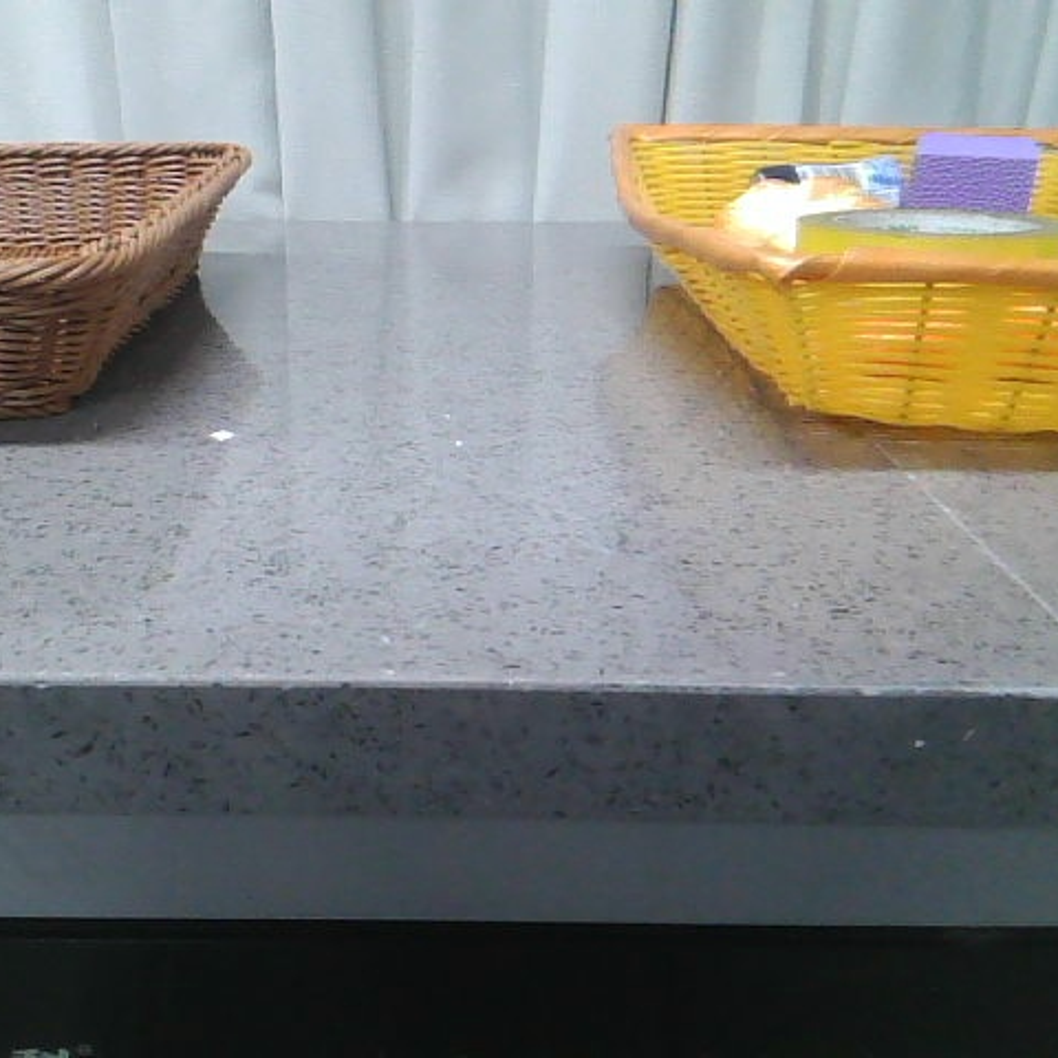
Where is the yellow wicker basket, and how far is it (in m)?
(1006, 340), 0.345 m
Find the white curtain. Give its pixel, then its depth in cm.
(340, 111), 79.9 cm
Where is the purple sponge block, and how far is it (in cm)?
(942, 173), 59.1 cm
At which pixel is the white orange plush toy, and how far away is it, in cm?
(765, 212), 58.2 cm
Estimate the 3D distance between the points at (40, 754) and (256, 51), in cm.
67.8
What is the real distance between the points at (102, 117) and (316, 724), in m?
0.697
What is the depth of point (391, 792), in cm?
26.3
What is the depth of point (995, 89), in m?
0.830
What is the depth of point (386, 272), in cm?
86.9
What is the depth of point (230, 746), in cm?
25.8
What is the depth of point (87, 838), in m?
0.294
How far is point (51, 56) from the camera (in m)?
0.818
